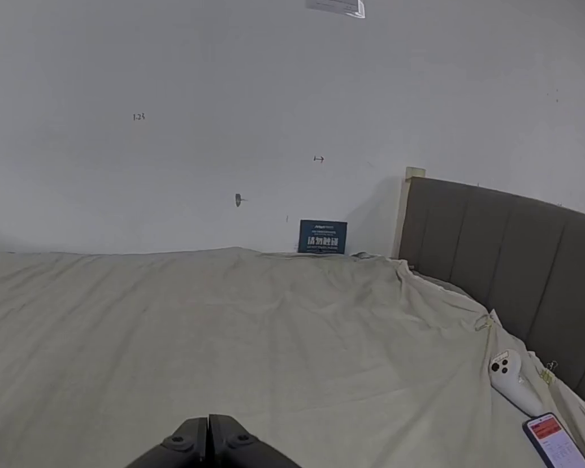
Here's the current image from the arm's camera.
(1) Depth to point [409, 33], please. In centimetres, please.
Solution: roughly 109 cm
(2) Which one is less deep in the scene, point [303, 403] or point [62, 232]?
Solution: point [303, 403]
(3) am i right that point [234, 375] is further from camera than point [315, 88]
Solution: no
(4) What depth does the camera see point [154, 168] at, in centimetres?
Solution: roughly 100 cm
